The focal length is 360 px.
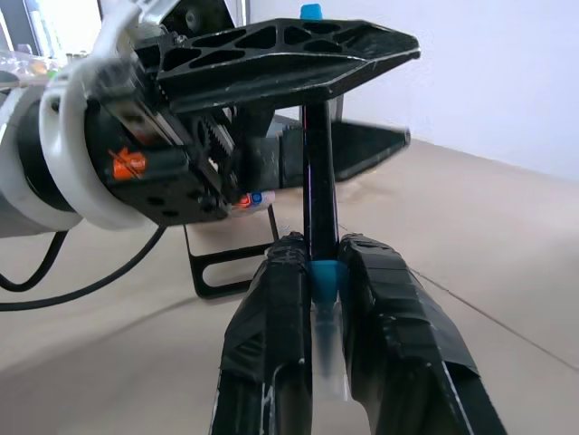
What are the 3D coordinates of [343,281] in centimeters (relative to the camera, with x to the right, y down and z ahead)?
(1.3, 1.5, 8.3)

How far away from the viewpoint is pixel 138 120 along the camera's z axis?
94 millimetres

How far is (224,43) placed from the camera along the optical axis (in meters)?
0.091

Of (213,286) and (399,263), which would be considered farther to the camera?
(213,286)

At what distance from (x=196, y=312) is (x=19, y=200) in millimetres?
158

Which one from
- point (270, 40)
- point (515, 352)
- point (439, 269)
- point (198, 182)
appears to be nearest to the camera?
point (270, 40)

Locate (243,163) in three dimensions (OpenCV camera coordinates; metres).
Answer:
(-0.019, -0.025, 0.164)

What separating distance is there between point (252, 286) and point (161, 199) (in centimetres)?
6.9

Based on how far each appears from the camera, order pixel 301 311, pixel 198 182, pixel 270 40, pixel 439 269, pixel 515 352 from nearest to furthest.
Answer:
1. pixel 301 311
2. pixel 270 40
3. pixel 198 182
4. pixel 515 352
5. pixel 439 269

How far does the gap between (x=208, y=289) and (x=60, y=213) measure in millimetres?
153

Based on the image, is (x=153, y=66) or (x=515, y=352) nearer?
(x=153, y=66)

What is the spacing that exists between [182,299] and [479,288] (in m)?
0.235

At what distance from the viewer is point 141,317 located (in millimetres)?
261

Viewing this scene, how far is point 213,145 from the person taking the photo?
131 millimetres

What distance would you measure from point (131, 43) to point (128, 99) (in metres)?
0.037

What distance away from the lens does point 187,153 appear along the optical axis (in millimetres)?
111

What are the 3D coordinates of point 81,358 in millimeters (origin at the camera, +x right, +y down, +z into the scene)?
(-132, 90, 228)

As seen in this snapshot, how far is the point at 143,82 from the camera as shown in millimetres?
87

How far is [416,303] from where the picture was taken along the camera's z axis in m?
0.064

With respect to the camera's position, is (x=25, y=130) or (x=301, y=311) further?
(x=25, y=130)

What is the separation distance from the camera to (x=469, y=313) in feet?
0.855

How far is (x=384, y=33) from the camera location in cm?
8.5

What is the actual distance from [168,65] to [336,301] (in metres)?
0.072
